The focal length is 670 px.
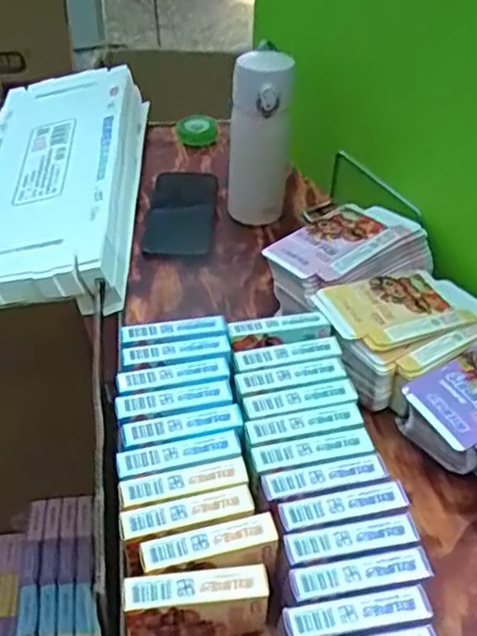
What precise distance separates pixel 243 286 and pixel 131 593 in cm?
37.1

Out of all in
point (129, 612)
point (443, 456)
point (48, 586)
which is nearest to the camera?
point (129, 612)

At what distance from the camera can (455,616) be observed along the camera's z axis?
47.7 centimetres

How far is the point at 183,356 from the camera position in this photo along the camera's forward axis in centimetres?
56.0

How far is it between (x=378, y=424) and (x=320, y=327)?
10.0 cm

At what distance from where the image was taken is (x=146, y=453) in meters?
0.493

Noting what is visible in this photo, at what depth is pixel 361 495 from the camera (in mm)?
472

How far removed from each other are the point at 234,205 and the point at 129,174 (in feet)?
0.417

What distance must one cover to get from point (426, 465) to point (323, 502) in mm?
142

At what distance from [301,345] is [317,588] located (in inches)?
8.24

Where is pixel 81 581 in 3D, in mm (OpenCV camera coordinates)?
(-214, 360, 899)

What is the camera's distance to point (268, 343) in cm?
57.5

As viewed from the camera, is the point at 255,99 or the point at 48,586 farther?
the point at 48,586

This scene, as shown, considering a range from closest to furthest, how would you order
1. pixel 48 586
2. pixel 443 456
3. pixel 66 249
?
pixel 443 456 < pixel 66 249 < pixel 48 586

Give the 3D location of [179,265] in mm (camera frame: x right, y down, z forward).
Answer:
(-65, -58, 736)

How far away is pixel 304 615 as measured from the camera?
0.409 meters

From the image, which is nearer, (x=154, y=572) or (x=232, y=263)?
(x=154, y=572)

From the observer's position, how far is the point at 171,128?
918mm

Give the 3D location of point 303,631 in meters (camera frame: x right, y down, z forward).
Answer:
(0.039, 0.191, 0.404)

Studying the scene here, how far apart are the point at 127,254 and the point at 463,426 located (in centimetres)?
37.1

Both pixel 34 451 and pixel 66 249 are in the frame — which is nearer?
pixel 66 249

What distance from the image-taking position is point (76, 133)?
2.696 ft

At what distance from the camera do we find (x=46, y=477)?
95.9cm
